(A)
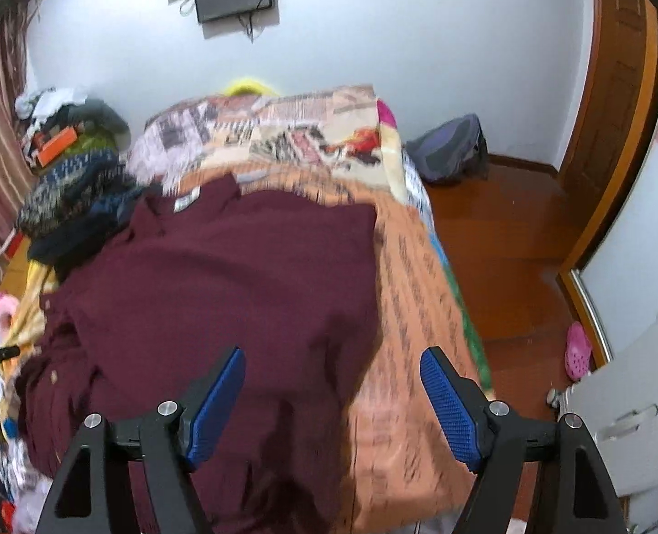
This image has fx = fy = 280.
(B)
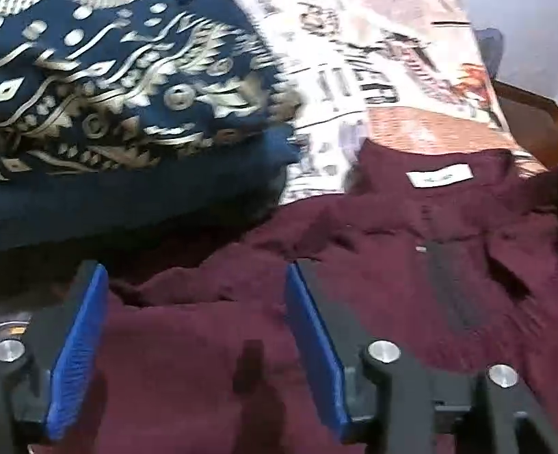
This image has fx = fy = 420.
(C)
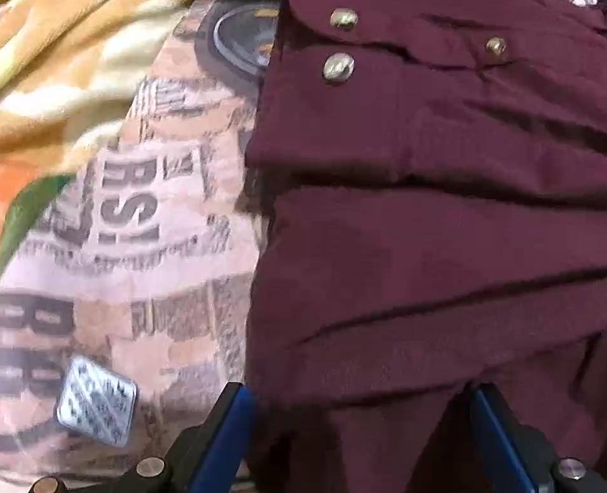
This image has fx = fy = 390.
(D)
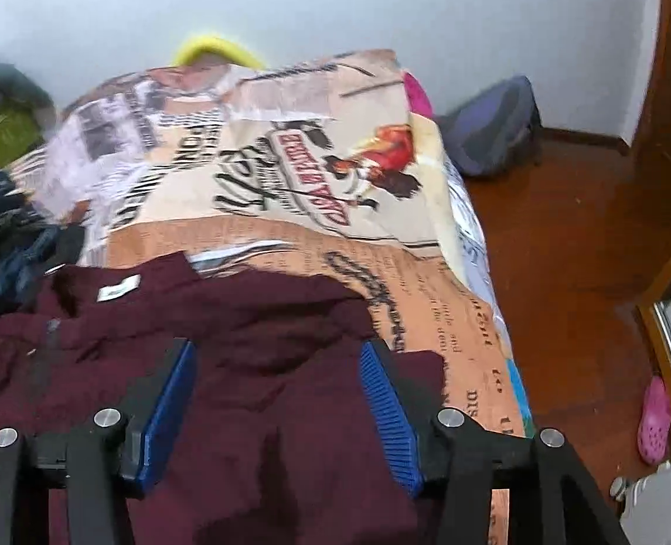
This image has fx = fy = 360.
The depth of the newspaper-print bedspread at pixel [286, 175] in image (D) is 50.7cm.
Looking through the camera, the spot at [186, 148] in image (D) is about 56.5cm away.
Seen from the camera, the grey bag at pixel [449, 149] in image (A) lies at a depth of 125.5cm.
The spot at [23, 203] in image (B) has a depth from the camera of 18.4cm.
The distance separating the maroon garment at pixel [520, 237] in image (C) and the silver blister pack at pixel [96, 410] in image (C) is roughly 16.5cm.
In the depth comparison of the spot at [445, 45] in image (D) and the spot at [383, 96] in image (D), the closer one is the spot at [383, 96] in image (D).
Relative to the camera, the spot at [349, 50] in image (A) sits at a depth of 114.3cm.
